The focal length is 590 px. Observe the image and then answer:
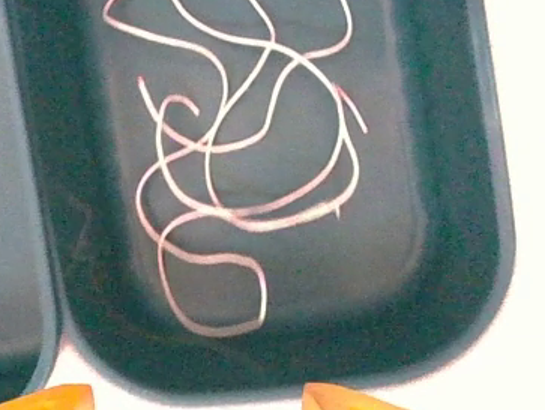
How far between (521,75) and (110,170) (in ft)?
0.601

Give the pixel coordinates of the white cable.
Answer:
[231,164]

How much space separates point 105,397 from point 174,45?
0.171m

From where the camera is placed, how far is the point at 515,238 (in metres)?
0.206

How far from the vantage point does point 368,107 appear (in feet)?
0.862

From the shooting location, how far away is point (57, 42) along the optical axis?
23.7 cm

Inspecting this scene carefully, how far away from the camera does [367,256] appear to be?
0.267 m

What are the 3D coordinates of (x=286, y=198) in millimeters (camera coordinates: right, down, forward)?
(5, -3, 266)

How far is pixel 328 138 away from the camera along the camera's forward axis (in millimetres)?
265

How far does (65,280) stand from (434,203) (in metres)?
0.154

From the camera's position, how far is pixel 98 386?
28.1 cm

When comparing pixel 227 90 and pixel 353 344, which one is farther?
pixel 227 90

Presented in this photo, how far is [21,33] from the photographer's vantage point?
208mm

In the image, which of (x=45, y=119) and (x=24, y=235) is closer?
(x=45, y=119)

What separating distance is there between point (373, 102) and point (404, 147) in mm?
24

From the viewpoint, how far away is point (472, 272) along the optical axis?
22.4 centimetres

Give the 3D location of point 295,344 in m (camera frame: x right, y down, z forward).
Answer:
(0.009, 0.059, 0.254)

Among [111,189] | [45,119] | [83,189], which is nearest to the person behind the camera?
[45,119]
